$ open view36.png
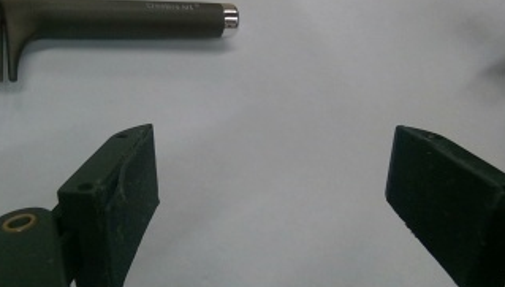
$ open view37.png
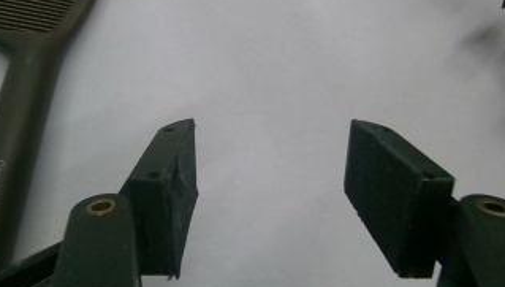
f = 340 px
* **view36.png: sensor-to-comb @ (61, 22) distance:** 159 mm
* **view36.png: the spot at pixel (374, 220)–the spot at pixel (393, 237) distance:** 14 mm
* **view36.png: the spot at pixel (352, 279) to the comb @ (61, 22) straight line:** 188 mm
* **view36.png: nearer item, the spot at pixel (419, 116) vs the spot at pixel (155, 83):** The spot at pixel (155, 83)
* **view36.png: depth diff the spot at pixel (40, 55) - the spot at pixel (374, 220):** -35 mm
